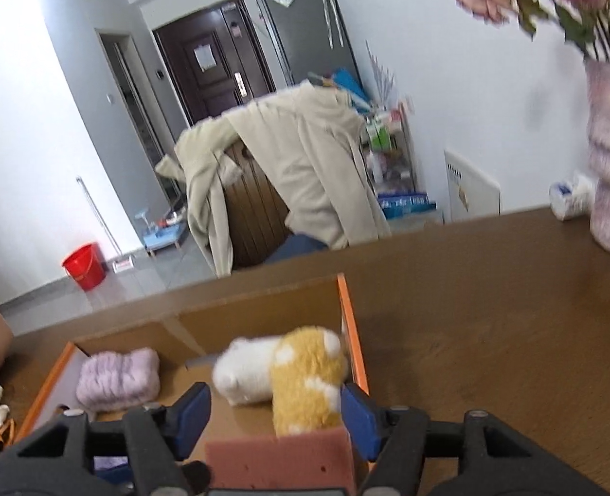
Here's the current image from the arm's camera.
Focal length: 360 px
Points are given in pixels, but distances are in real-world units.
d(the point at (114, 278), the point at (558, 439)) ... 9.7 ft
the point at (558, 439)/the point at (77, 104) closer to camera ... the point at (558, 439)
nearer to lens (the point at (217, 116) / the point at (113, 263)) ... the point at (113, 263)
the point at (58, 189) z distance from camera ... 7.8 ft
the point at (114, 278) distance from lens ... 8.5 ft
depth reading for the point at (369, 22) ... 5.5 ft
